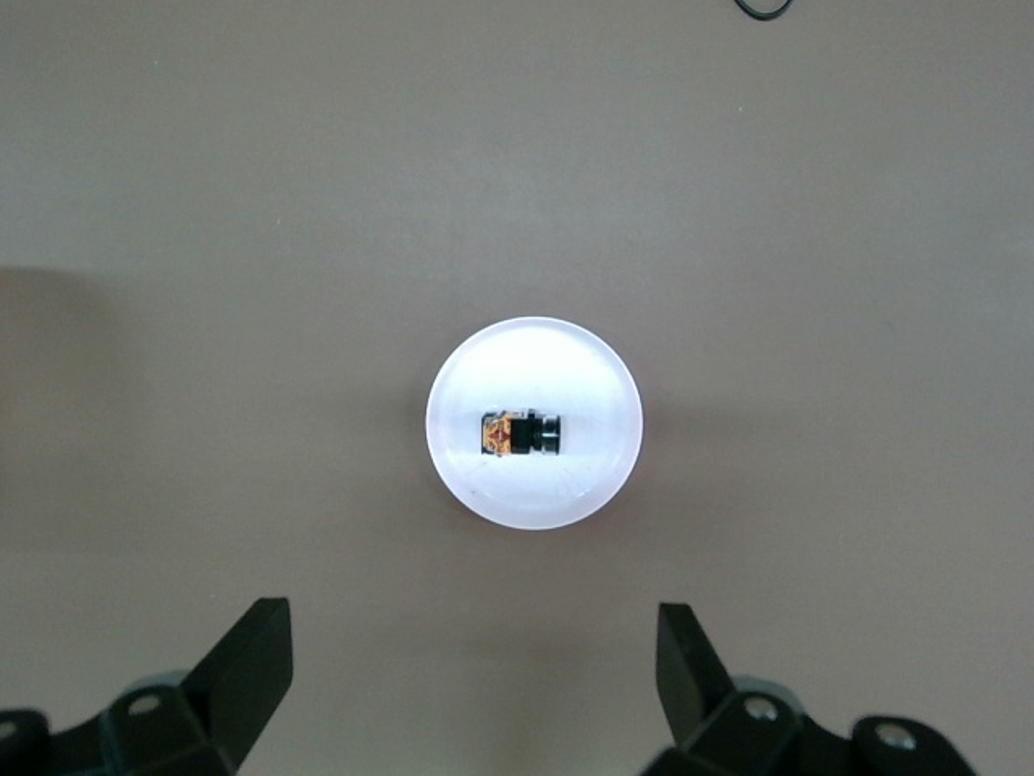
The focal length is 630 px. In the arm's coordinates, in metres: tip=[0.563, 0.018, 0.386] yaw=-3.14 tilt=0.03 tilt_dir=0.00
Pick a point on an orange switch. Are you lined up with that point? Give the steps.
Orange switch: pixel (519, 434)
Going straight down, the gripper lands at: (518, 408)
Offset right in the image ≈ 0.001 m
Offset up in the image ≈ -0.018 m
Image right, in the arm's axes = (cos(yaw), sin(yaw)) = (cos(-3.14), sin(-3.14)) = (-1.000, -0.002)
Image up, in the arm's axes = (-sin(yaw), cos(yaw)) = (0.002, -1.000)
Move = offset right × image right + offset up × image up = 0.001 × (-1.000, -0.002) + (-0.018) × (0.002, -1.000) = (-0.001, 0.018) m
Target = tip + move = (0.563, 0.018) + (-0.001, 0.018) = (0.562, 0.036) m
Distance to move = √((-0.001)² + 0.018²) = 0.018 m
Lined up (within 0.02 m)? 0.018 < 0.02, so yes
